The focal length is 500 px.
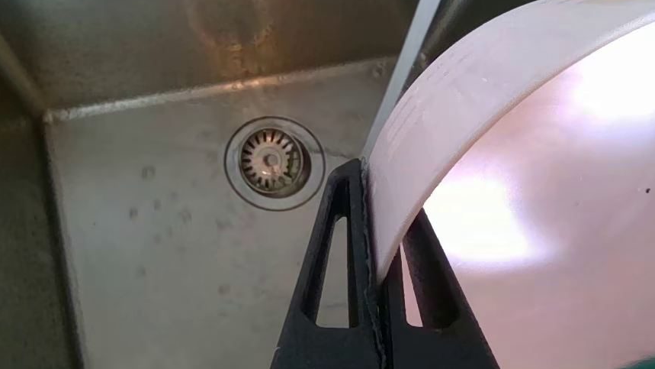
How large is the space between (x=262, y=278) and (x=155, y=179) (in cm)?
16.4

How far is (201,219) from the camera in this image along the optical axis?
1.781ft

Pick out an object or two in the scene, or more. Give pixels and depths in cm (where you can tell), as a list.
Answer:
- pale pink bowl (589, 186)
- sink (171, 263): 51.9 cm
- drain strainer (274, 162): 58.2 cm

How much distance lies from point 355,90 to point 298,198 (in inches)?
6.52

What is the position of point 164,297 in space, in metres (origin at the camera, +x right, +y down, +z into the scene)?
(-0.169, 0.117, 0.505)

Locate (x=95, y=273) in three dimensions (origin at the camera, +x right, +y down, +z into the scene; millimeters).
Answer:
(-239, 91, 502)

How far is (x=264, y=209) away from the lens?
1.838ft

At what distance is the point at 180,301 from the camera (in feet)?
1.659

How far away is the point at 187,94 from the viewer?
586mm

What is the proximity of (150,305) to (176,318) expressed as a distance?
0.098 ft

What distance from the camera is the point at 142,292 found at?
502 mm

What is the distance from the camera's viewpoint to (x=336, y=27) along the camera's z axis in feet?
1.849

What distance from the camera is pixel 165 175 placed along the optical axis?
554 mm

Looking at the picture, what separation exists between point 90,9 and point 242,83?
8.03 inches

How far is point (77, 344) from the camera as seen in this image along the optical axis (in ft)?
1.545
